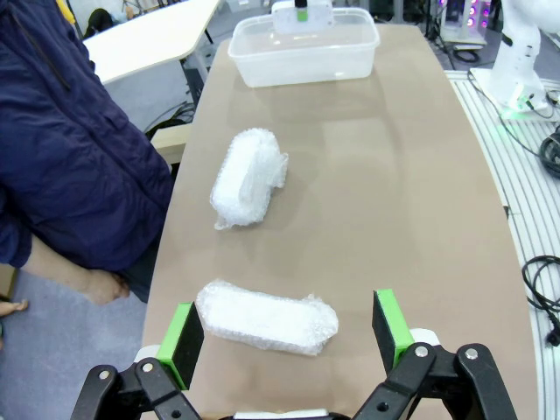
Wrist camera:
The spot at 134,21 appears at a camera distance of 119.3 cm.
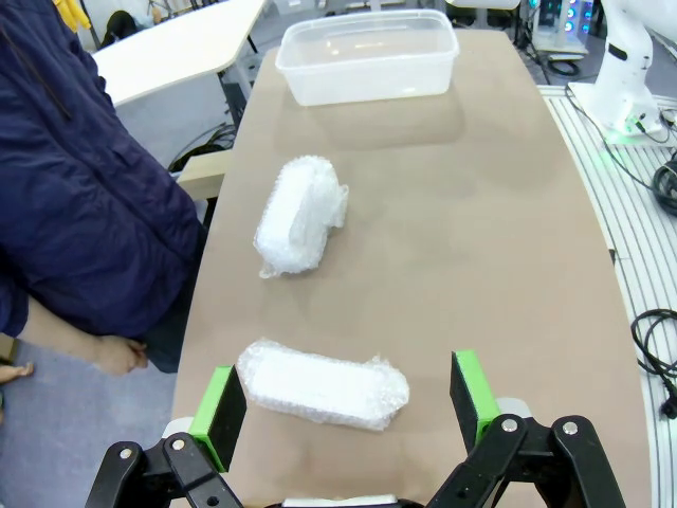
The spot at 101,237 appears at a camera distance of 50.6 cm.
